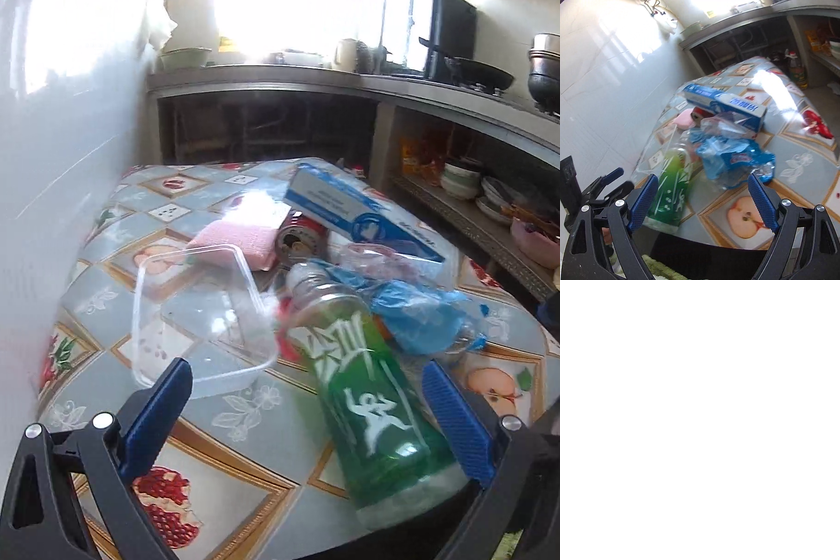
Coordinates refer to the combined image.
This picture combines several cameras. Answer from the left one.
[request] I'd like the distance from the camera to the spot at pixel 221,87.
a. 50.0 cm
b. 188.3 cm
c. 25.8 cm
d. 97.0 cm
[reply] d
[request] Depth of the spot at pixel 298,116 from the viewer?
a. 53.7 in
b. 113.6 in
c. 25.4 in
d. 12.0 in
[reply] a
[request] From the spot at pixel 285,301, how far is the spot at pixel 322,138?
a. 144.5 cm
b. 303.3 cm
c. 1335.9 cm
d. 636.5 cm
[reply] a
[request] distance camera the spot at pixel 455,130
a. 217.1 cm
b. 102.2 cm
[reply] b
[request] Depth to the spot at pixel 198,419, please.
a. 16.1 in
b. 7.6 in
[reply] b
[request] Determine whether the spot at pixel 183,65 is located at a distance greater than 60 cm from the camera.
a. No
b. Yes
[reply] b
